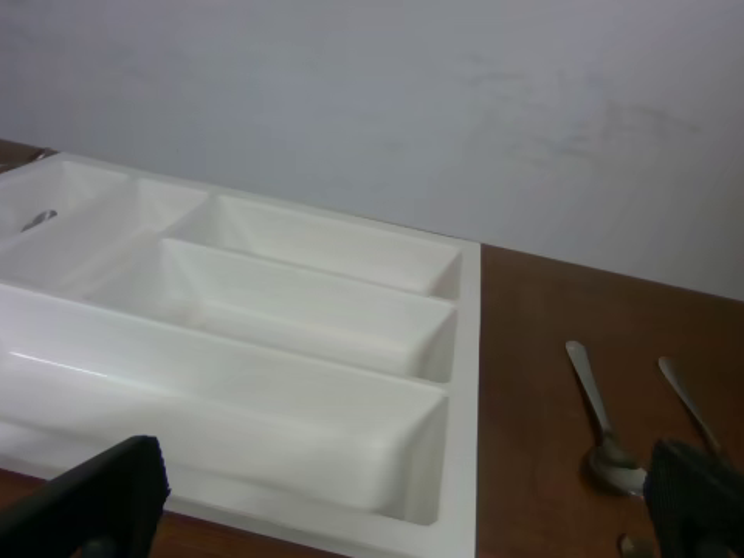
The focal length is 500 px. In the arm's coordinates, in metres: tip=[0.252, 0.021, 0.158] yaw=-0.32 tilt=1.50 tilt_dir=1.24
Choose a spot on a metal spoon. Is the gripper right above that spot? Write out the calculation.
Metal spoon: at (616, 470)
Going straight down, the gripper lands: below the picture
Offset right in the picture ≈ 0.169 m
Offset up in the picture ≈ 0.157 m
Picture right, in the arm's axes = (cos(yaw), sin(yaw)) = (cos(-0.32), sin(-0.32)) = (0.949, -0.315)
Picture up, in the arm's axes = (-sin(yaw), cos(yaw)) = (0.315, 0.949)
Move = offset right · picture right + offset up · picture up = 0.169 · (0.949, -0.315) + 0.157 · (0.315, 0.949) = (0.210, 0.096) m
New position = tip + move = (0.252, 0.021) + (0.210, 0.096) = (0.462, 0.117) m
Length of the move = √(0.210² + 0.096²) = 0.231 m
Lined up (within 0.02 m)? 0.231 ≥ 0.02, so no
